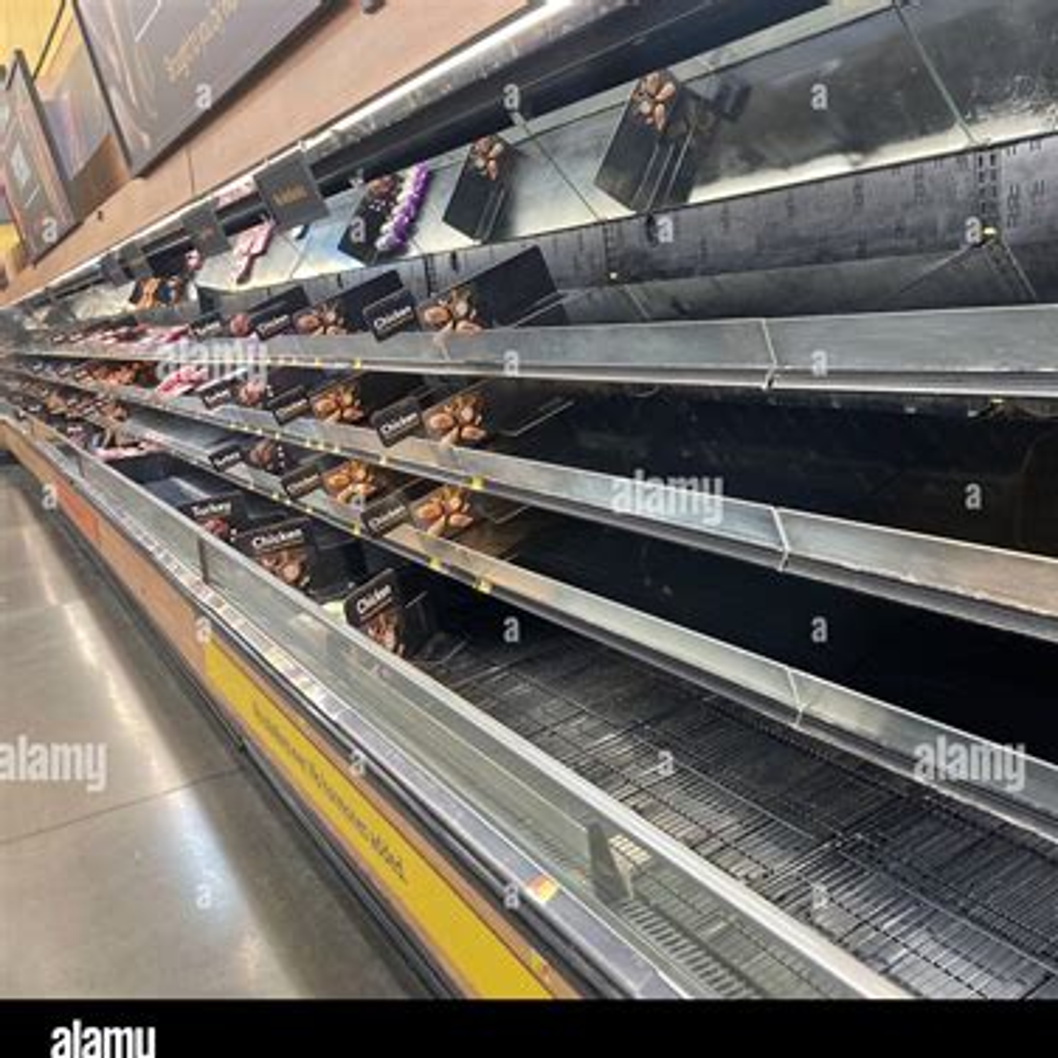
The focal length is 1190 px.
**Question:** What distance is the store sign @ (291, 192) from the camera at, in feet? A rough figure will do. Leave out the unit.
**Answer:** 10

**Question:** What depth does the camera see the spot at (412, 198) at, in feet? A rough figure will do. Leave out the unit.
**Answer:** 15

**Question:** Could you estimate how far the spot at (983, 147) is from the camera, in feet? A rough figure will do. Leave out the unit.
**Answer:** 9

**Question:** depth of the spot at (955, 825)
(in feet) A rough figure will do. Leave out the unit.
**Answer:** 8

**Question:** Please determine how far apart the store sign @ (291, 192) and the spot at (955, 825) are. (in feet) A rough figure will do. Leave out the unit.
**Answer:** 8

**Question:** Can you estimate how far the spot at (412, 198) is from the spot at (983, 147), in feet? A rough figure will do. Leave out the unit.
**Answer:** 9

